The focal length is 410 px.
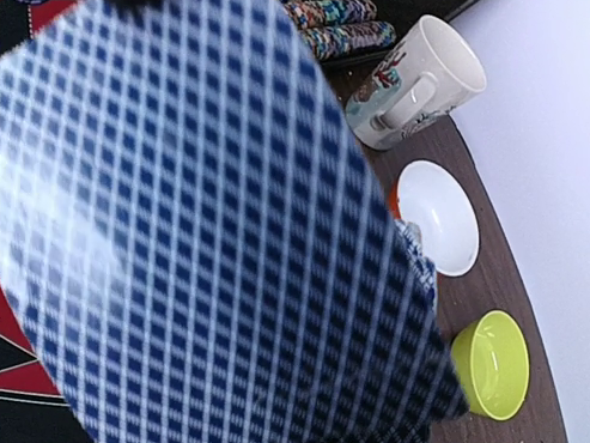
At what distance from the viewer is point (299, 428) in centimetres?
6.0

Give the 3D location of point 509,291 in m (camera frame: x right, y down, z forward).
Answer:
(0.291, 0.093, 0.495)

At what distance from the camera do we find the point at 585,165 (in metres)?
0.431

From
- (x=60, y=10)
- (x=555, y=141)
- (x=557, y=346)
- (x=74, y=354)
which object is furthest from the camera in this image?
(x=557, y=346)

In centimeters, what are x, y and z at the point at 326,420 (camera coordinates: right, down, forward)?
(0.5, 3.2, 6.1)

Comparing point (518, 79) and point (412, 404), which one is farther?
point (518, 79)

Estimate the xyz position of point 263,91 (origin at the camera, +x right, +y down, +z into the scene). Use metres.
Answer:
(-0.004, -0.017, 0.051)

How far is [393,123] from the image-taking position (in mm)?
351

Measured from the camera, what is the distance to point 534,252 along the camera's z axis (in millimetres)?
508

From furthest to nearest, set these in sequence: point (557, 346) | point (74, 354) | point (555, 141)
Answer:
point (557, 346), point (555, 141), point (74, 354)

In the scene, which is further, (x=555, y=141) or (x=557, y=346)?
(x=557, y=346)

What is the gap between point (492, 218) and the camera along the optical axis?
1.740 ft

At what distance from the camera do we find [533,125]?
0.480 m

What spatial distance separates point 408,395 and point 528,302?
56.1 centimetres

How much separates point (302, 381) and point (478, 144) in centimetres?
57.8

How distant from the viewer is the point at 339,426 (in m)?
0.061

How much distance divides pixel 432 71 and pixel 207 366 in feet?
1.124

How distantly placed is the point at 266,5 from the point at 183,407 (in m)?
0.059

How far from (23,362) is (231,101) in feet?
0.817

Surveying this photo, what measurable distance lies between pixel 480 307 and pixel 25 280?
487mm

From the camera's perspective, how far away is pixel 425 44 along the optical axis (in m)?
0.325

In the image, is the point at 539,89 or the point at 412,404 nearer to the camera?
the point at 412,404

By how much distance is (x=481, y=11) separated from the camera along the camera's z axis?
495mm
